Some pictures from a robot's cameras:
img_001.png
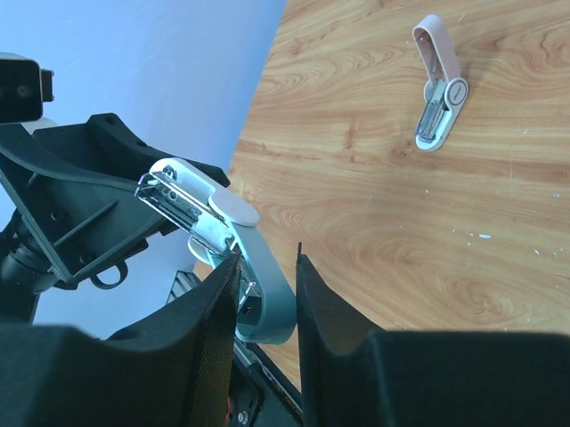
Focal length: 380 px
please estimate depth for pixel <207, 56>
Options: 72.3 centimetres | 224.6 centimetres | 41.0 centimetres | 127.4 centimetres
72.3 centimetres

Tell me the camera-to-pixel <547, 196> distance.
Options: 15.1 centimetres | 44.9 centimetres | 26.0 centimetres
26.0 centimetres

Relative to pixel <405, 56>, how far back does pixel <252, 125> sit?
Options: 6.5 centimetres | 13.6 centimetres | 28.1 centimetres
28.1 centimetres

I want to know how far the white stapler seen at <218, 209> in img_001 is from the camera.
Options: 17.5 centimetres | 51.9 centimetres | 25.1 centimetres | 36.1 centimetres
17.5 centimetres

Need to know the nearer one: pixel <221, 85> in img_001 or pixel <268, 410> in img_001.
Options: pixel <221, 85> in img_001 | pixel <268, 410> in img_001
pixel <268, 410> in img_001

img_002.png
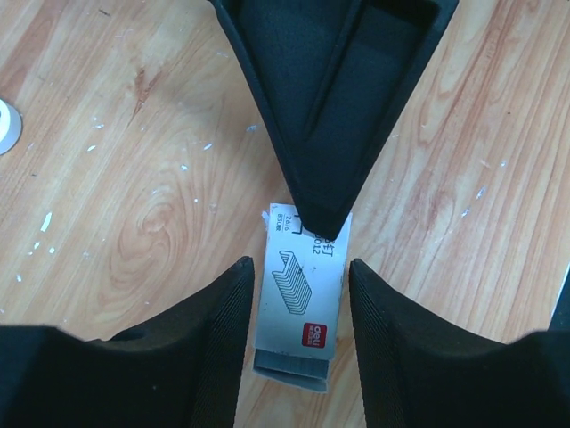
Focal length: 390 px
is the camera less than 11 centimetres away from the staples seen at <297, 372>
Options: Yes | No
No

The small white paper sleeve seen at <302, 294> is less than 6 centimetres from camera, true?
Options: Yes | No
No

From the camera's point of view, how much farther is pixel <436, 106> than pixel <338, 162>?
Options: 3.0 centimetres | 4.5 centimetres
4.5 centimetres

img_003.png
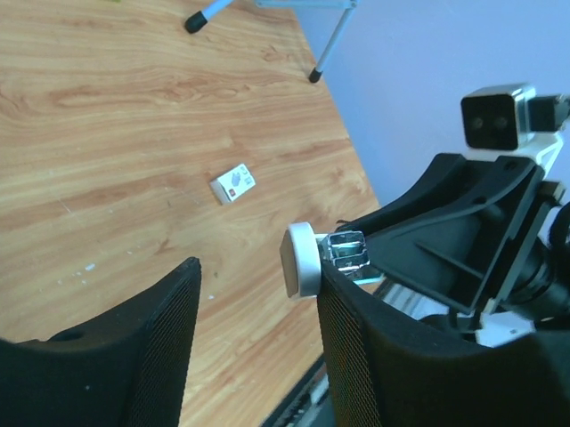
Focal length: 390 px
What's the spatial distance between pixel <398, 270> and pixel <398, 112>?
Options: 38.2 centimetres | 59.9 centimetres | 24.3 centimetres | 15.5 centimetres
59.9 centimetres

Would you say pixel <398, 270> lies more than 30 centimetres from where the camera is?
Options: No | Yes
No

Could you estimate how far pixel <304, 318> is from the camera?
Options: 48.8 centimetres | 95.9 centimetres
48.8 centimetres

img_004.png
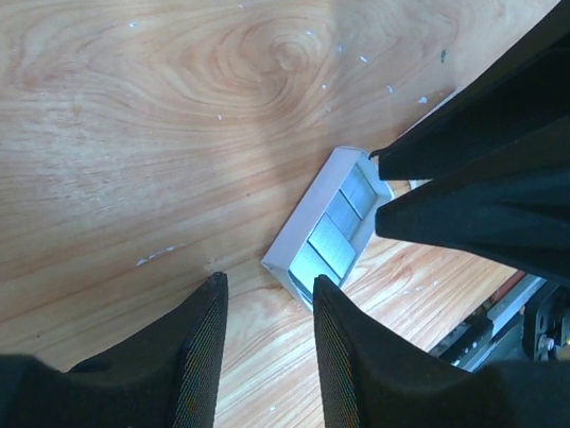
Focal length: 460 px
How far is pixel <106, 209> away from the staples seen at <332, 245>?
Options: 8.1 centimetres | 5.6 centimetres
8.1 centimetres

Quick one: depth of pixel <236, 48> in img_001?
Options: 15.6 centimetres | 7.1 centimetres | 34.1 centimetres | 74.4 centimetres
74.4 centimetres

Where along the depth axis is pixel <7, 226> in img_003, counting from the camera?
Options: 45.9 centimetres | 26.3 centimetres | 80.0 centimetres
26.3 centimetres

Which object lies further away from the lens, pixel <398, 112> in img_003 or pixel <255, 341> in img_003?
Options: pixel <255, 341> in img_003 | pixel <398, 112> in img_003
pixel <398, 112> in img_003

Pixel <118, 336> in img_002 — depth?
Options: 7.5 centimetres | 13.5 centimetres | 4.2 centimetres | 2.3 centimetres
7.5 centimetres

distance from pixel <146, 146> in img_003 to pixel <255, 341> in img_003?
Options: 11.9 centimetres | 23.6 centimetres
23.6 centimetres

